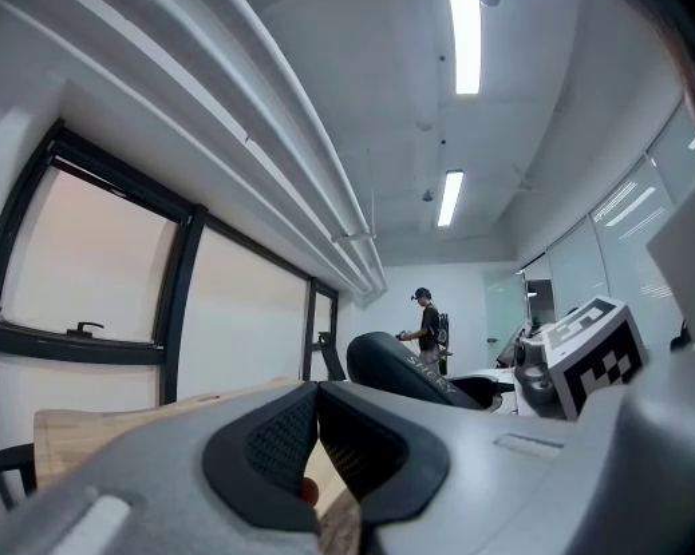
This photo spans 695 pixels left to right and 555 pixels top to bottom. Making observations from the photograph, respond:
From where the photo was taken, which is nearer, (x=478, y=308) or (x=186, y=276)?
(x=186, y=276)

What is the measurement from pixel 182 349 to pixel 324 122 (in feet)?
8.47

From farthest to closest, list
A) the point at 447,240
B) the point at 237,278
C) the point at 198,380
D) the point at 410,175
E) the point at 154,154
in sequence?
the point at 447,240
the point at 410,175
the point at 237,278
the point at 198,380
the point at 154,154

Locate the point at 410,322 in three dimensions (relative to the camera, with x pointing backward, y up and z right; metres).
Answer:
(-4.038, -0.916, 1.291)

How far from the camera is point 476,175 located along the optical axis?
285.8 cm

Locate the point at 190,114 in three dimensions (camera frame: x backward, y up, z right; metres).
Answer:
(-0.650, 0.817, -0.726)

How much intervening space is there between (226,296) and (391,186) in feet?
9.64

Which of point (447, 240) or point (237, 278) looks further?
point (447, 240)

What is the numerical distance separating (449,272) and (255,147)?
4184mm

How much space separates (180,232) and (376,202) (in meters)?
3.25

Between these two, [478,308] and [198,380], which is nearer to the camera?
[198,380]

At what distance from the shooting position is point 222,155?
0.91m

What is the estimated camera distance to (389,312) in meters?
4.22

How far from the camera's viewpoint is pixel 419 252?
445.3 centimetres

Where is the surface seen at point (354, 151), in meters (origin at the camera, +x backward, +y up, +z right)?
(-2.437, 1.649, 0.123)

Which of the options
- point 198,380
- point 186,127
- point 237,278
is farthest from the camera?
point 237,278

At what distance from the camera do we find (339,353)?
10.574 ft

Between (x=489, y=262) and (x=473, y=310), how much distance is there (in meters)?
1.09

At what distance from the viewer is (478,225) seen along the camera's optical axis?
4.19 meters

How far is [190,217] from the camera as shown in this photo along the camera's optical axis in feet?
3.19

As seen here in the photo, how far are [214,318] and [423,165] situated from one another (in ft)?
10.43

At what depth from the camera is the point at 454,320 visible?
380.4cm

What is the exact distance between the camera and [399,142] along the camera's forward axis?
2.34 meters
